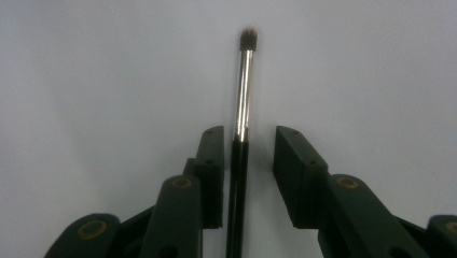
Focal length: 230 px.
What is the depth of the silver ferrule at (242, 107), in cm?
10.5
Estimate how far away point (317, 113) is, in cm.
10.8
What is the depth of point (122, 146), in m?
0.110
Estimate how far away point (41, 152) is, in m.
0.111
